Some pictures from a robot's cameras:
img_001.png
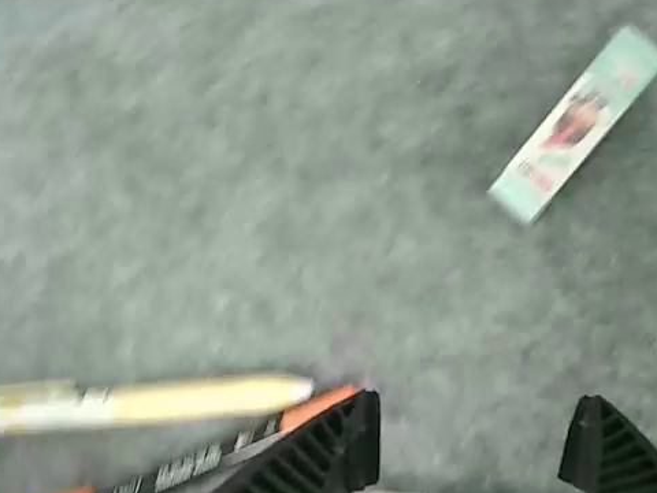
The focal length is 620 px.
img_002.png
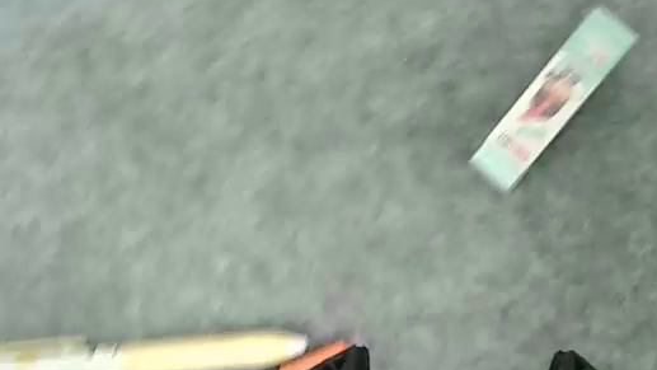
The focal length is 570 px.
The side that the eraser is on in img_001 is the right.
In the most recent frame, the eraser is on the right.
